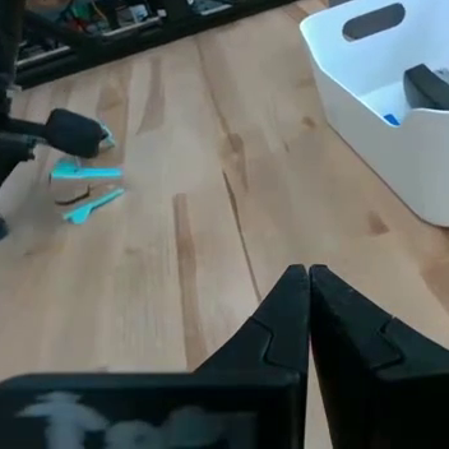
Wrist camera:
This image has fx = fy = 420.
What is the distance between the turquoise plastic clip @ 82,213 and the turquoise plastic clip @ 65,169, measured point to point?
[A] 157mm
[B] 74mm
B
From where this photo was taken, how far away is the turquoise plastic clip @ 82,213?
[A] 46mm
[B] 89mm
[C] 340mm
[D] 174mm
C
